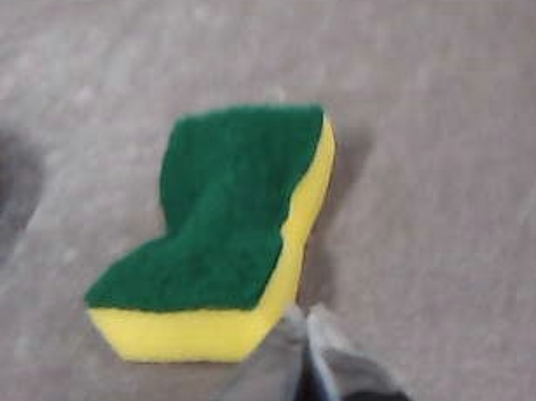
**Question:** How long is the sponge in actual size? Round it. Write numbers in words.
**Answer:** Eleven centimetres.

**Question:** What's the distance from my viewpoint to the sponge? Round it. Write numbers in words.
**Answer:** Twenty-five centimetres.

